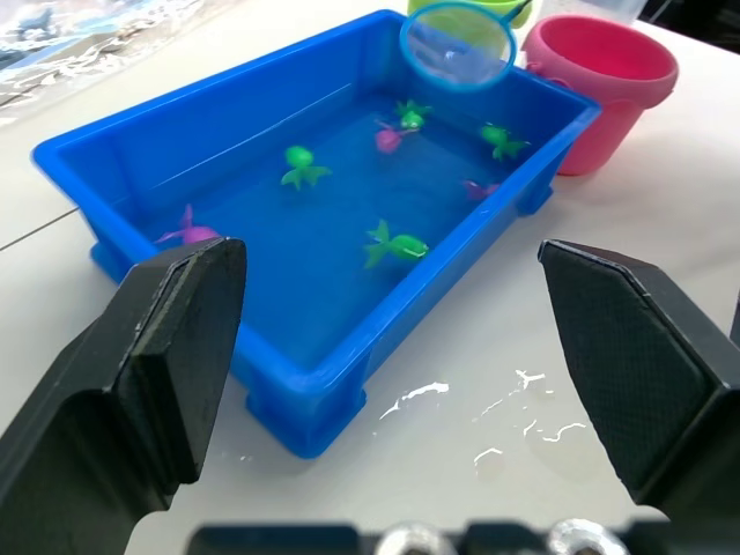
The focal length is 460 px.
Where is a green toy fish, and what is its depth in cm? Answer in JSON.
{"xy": [497, 135], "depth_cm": 34.8}
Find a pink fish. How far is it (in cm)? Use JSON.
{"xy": [191, 230], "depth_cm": 26.9}
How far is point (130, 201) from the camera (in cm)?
25.7
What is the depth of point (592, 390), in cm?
8.0
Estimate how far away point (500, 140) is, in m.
0.348
